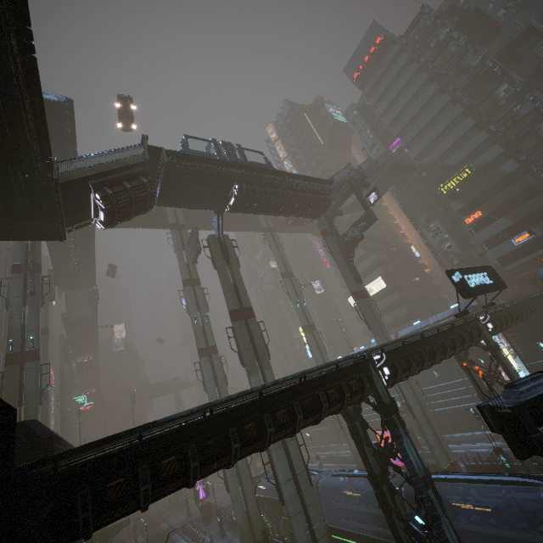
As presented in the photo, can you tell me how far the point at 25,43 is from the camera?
35.7 feet

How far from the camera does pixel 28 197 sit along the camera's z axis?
1571 cm

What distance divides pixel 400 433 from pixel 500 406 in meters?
5.91

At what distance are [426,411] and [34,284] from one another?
131 feet

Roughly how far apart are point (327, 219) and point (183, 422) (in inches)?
1248

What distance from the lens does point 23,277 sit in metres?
26.5

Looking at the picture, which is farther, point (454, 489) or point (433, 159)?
point (433, 159)

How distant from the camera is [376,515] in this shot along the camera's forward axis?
1936 centimetres

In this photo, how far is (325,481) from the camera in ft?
72.1

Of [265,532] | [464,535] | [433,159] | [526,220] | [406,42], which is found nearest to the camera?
[464,535]

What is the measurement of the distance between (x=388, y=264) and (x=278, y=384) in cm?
5101

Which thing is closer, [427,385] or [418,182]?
[427,385]

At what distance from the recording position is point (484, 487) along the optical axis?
21.7 m

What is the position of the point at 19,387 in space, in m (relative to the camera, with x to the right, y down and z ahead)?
(-20.64, 9.47, 22.20)

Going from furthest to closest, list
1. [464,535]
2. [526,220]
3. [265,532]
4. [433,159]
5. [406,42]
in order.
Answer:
[406,42]
[433,159]
[526,220]
[265,532]
[464,535]

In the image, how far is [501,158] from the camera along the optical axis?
37.5 m

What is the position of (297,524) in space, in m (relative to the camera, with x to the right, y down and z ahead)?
(1.64, 16.00, 17.16)

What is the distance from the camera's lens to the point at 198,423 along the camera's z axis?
8414 millimetres

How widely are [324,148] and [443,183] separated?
36655 millimetres

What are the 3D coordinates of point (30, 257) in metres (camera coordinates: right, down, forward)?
(-23.80, -1.38, 26.77)

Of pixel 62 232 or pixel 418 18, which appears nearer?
pixel 62 232

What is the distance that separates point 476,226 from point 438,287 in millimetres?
25009

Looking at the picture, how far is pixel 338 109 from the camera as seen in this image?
7581cm
